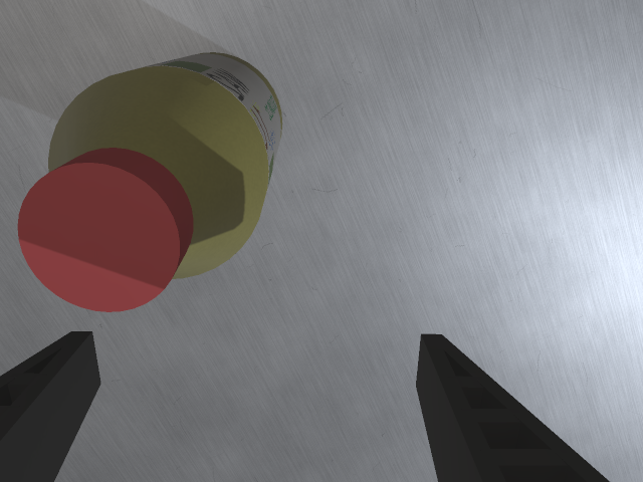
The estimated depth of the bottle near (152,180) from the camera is 10.2 cm.
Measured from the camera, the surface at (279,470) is 30.1 cm away.
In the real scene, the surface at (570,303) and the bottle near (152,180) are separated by 22.8 cm, point to point.
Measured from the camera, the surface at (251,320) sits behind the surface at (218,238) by 13.4 cm.
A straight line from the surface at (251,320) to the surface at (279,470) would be 9.3 cm long.
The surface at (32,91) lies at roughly 22.7 cm from the camera.
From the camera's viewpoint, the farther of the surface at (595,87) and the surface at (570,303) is the surface at (570,303).
